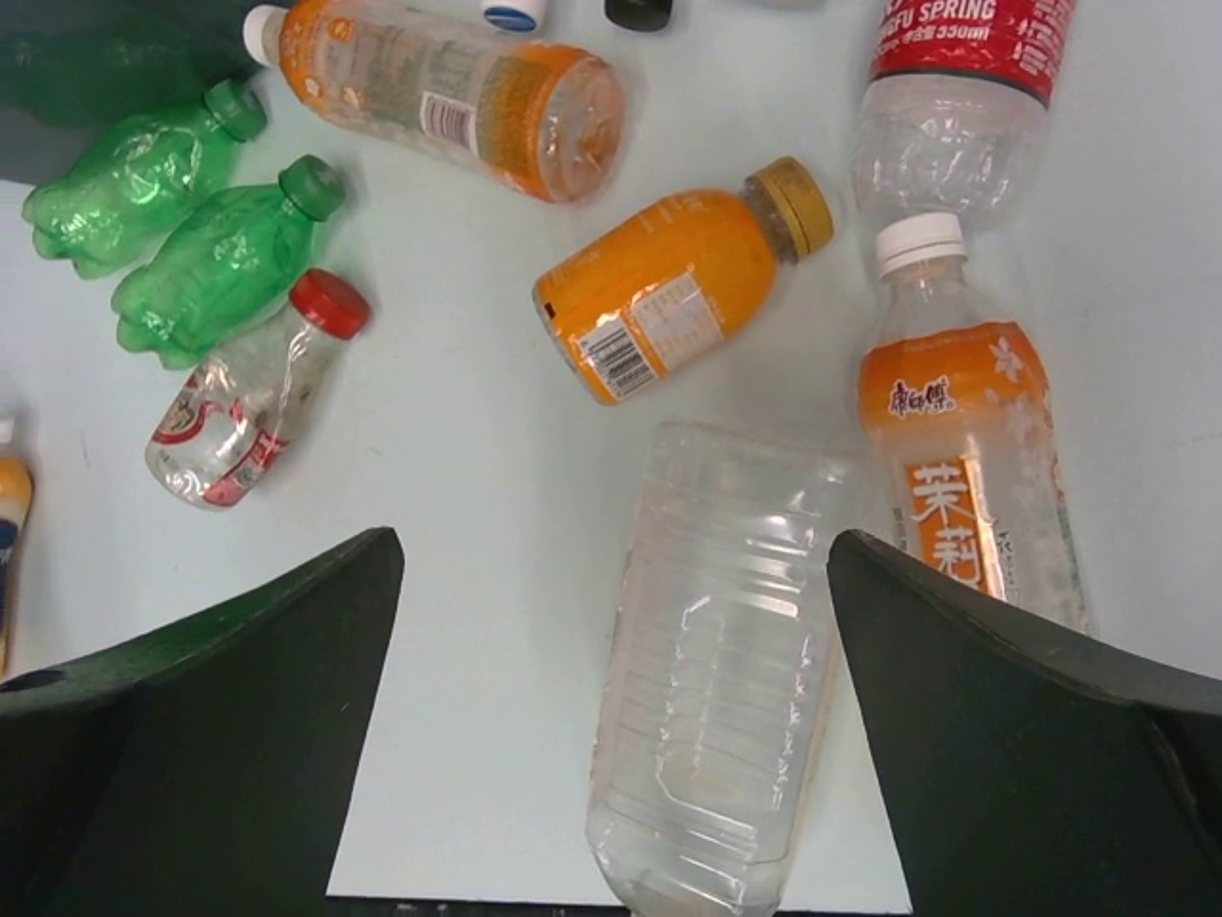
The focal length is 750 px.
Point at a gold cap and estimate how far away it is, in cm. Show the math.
Location: (787, 182)
Opposite edges: (775, 163), (822, 246)
Size in pixels = √((822 - 775)² + (246 - 163)²) = 95 px
Physical size ≈ 3.7 cm
Distance = focal length × physical size / size in pixels = 750 × 3.7 / 95 = 29.2 cm
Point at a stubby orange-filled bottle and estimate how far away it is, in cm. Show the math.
Location: (680, 276)
Opposite edges: (562, 352), (818, 189)
Size in pixels = √((818 - 562)² + (352 - 189)²) = 303 px
Physical size ≈ 11.7 cm
Distance = focal length × physical size / size in pixels = 750 × 11.7 / 303 = 29.0 cm
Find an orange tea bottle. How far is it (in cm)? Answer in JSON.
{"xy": [524, 109], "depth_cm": 30.5}
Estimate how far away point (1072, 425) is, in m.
0.284
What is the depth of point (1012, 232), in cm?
29.0
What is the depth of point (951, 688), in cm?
9.6
